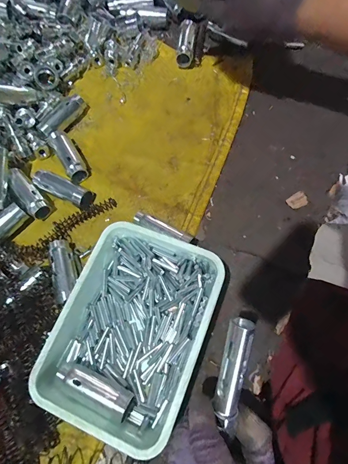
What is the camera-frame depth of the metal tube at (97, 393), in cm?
25.1
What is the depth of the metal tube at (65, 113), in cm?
37.7
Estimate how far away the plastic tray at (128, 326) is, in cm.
27.3
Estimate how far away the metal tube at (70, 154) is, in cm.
35.6
